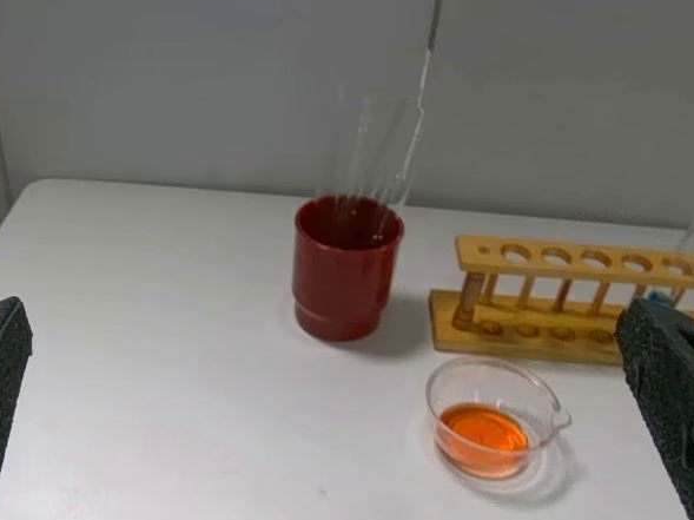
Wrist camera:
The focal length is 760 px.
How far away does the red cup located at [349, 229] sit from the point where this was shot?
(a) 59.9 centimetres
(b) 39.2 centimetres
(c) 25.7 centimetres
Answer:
a
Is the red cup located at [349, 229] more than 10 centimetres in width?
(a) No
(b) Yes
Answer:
a
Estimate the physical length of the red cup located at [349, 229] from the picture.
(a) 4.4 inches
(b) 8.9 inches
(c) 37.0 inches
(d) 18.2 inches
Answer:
a
